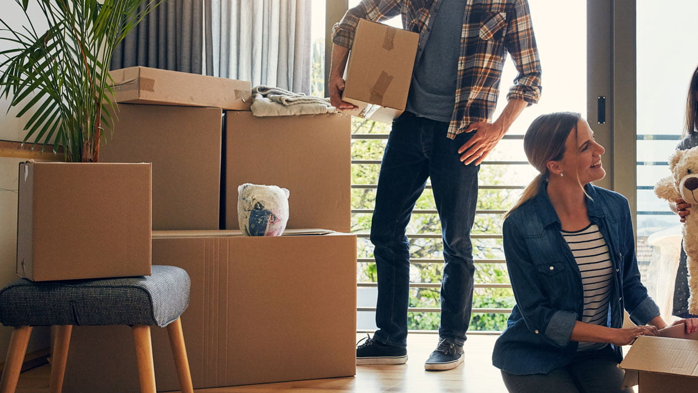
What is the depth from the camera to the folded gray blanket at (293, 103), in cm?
238.5
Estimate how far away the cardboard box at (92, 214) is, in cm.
161.9
